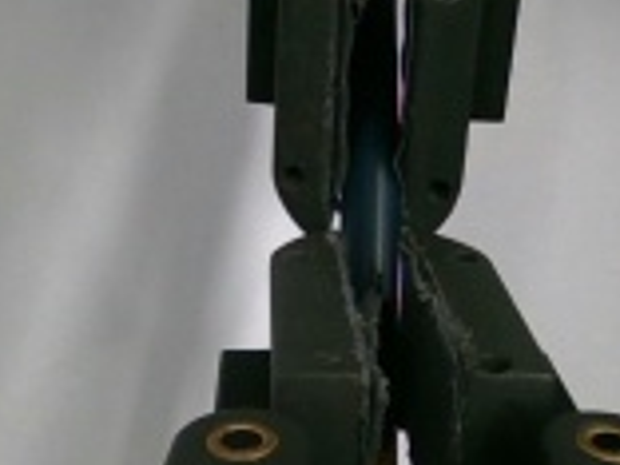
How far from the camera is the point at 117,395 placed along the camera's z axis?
172mm

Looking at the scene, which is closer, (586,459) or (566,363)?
(586,459)

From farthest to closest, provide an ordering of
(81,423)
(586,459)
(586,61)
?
(586,61) → (81,423) → (586,459)

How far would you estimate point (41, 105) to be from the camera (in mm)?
195

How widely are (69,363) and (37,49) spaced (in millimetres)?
76

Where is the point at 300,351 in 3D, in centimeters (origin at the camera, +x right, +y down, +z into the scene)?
(-0.1, 1.1, 7.8)

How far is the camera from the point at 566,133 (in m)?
0.21

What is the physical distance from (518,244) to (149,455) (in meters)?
0.09

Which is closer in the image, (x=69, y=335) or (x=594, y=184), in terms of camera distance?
(x=69, y=335)

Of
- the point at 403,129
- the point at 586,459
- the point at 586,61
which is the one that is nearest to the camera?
the point at 586,459

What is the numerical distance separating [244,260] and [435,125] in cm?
9.8

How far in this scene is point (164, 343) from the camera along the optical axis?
0.18 metres

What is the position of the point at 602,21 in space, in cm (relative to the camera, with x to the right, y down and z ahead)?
(7.6, -5.5, 22.5)

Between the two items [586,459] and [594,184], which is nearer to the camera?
[586,459]

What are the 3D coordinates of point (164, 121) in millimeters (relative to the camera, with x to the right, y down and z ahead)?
(-33, -25, 197)

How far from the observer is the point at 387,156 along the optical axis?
0.321 feet

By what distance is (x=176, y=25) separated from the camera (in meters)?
0.21

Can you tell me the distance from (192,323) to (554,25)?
0.396ft

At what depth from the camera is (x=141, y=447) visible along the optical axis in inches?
6.66

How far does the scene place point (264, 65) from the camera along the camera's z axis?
0.344 ft

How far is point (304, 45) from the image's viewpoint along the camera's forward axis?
9.5 centimetres

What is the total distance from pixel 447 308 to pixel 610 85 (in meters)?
0.15

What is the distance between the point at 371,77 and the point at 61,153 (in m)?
0.11
